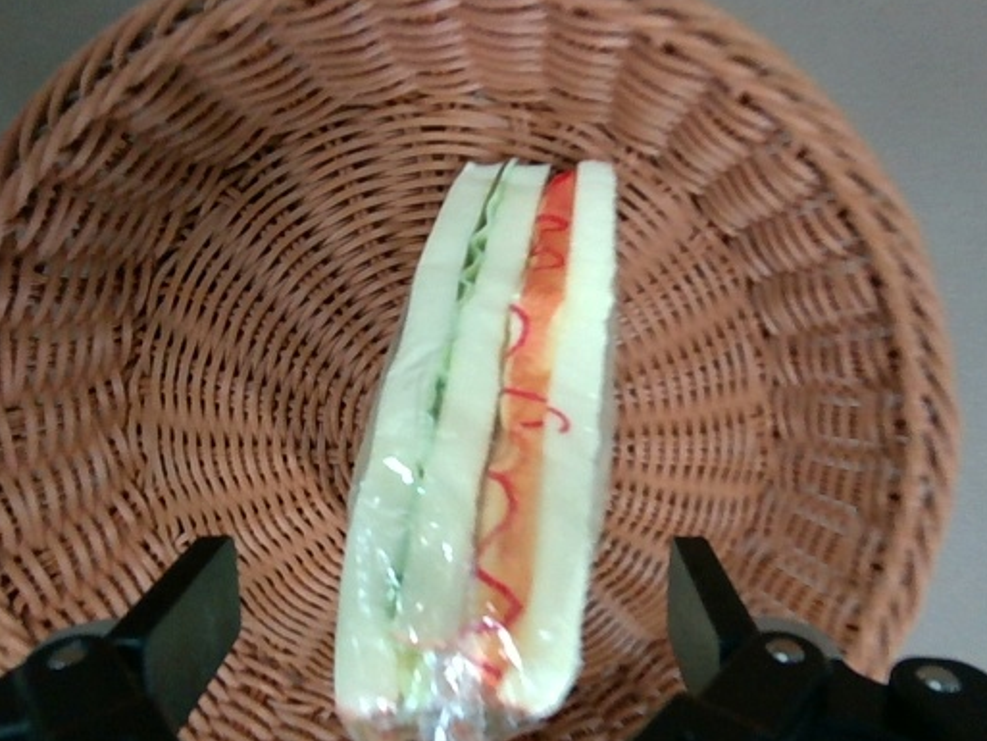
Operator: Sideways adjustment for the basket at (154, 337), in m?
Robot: 0.112 meters left
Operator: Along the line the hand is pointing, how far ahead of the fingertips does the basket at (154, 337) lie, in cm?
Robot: 9.4 centimeters
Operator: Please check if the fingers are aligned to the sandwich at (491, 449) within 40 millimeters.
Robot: yes
